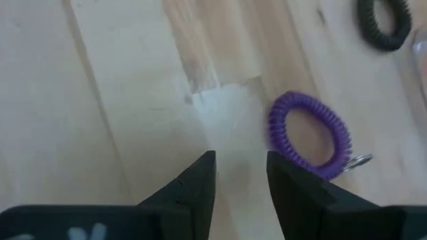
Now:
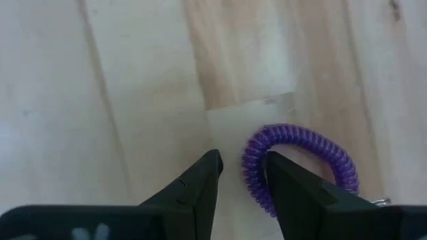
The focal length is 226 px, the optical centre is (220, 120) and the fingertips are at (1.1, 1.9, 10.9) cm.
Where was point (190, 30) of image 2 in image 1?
[171, 23]
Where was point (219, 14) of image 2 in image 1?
[196, 12]
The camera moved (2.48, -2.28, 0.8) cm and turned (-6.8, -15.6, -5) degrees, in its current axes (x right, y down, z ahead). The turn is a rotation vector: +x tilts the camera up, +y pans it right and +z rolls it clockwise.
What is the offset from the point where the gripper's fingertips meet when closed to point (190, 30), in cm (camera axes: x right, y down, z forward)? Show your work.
Same point in image 1: (171, 23)
Lens distortion: small
With the camera's turn undone = (171, 23) rotated by (6.8, 15.6, 5) degrees = (242, -10)
Parallax in x = 242 - 190 = 52 px
Pixels from centre = 242 - 220 = 22 px
Depth = (focal length × move right - pixels from centre × move ahead) / parallax = (226 × 2.48 - 22 × 0.8) / 52 = (560.48 - 17.6) / 52 = 542.88 / 52 = 10.4 cm
Right of the camera = (x - centre x) × depth / focal length = (190 - 220) × 10.4 / 226 = -1.4 cm
Down from the camera = (y - centre y) × depth / focal length = (30 - 120) × 10.4 / 226 = -4.1 cm
From the fingertips = (right, down, depth) - fingertips = (-1.4, -4.1, 10.4) - (1.1, 1.9, 10.9) = (-2.5, -6.0, -0.5) cm
Between the fingers? no
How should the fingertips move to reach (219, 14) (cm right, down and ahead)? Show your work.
Same point in image 1: (196, 12)
Lens distortion: small
With the camera's turn undone = (196, 12) rotated by (6.8, 15.6, 5) degrees = (270, -24)
Parallax in x = 270 - 219 = 51 px
Pixels from centre = 270 - 220 = 50 px
Depth = (focal length × move right - pixels from centre × move ahead) / parallax = (226 × 2.48 - 50 × 0.8) / 51 = (560.48 - 40) / 51 = 520.48 / 51 = 10.2 cm
Right of the camera = (x - centre x) × depth / focal length = (219 - 220) × 10.2 / 226 = 0.0 cm
Down from the camera = (y - centre y) × depth / focal length = (14 - 120) × 10.2 / 226 = -4.8 cm
From the fingertips = (right, down, depth) - fingertips = (0.0, -4.8, 10.2) - (1.1, 1.9, 10.9) = (-1.1, -6.7, -0.7) cm
Between the fingers? no
